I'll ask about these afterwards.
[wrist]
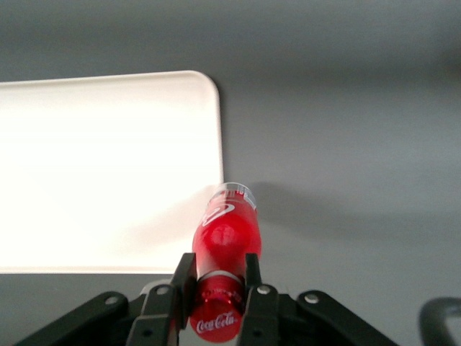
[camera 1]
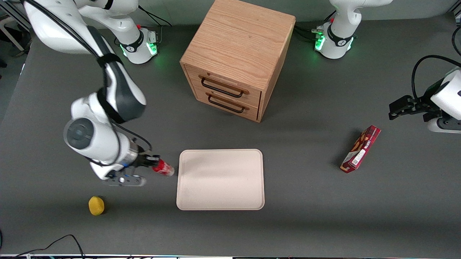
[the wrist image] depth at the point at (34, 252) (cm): 40
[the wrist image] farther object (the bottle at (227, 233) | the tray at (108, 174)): tray
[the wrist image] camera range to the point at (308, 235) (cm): 37
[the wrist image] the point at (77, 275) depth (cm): 40
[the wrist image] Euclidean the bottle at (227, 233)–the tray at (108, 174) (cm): 26
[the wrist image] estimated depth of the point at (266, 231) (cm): 37
